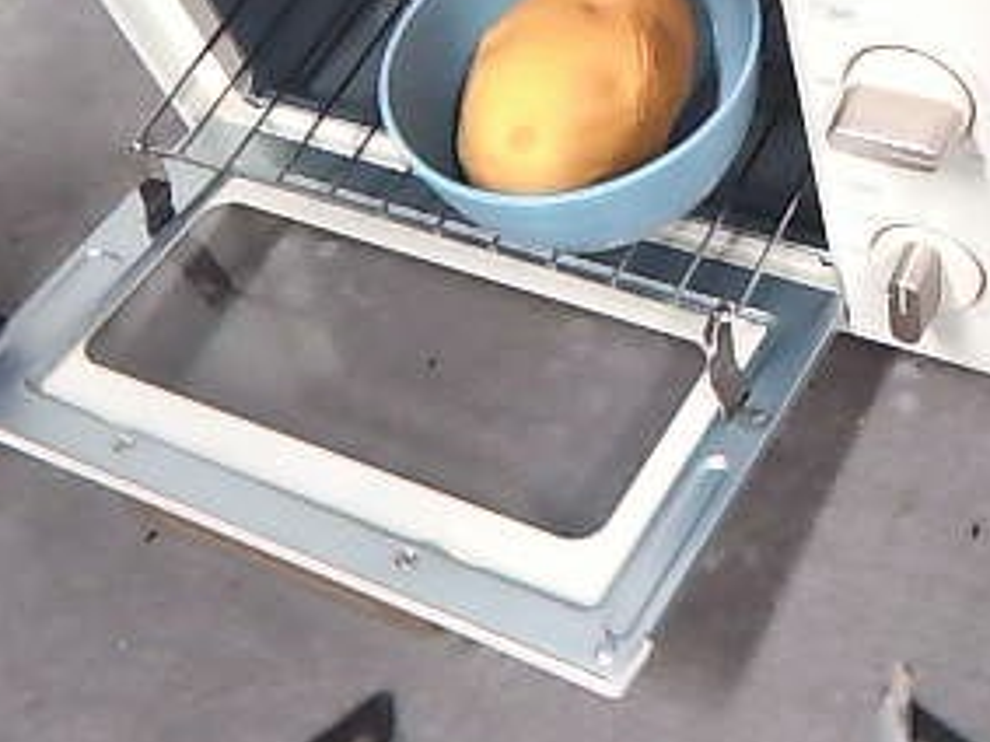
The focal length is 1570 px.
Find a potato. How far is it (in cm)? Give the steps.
Location: (578, 85)
Edge pixels: (467, 77), (690, 77)
Size in the image = 690 - 467 = 223 px
Real size ≈ 6.9 cm
Depth = focal length · real size / size in the image = 1570 · 6.9 / 223 = 48.6 cm
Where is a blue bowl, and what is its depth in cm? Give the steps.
Location: (439, 33)
Edge pixels: (388, 49), (750, 114)
Size in the image = √((750 - 388)² + (114 - 49)²) = 368 px
Real size ≈ 11.7 cm
Depth = focal length · real size / size in the image = 1570 · 11.7 / 368 = 49.9 cm
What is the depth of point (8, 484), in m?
0.619
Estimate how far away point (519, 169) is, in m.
0.471
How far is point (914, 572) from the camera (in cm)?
51.8
